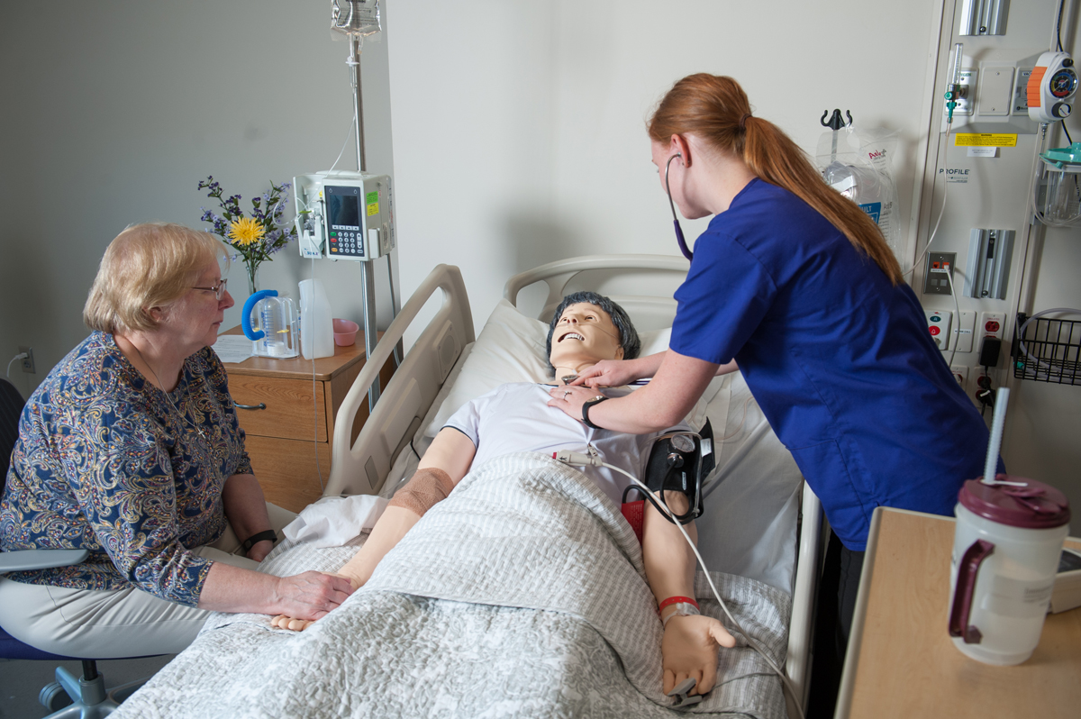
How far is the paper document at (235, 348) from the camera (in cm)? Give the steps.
Edge pixels: (211, 346), (252, 346)
Real size: about 14.6 cm
Size in pixels = 252 - 211 = 41 px
Focal length: about 760 px
Depth = focal length * real size / size in pixels = 760 * 14.6 / 41 = 270.6 cm
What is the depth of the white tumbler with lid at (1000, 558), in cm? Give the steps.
Edge pixels: (1012, 476), (997, 664)
Real size: about 19.4 cm
Size in pixels = sqrt((1012 - 997)^2 + (664 - 476)^2) = 189 px
Depth = focal length * real size / size in pixels = 760 * 19.4 / 189 = 78.0 cm
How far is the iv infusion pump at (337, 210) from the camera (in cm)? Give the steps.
Edge pixels: (295, 215), (394, 215)
Real size: about 30.3 cm
Size in pixels = 394 - 295 = 99 px
Depth = focal length * real size / size in pixels = 760 * 30.3 / 99 = 232.6 cm
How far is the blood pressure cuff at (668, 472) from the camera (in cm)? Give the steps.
Edge pixels: (680, 431), (681, 524)
Real size: about 20.3 cm
Size in pixels = sqrt((681 - 680)^2 + (524 - 431)^2) = 93 px
Depth = focal length * real size / size in pixels = 760 * 20.3 / 93 = 165.9 cm
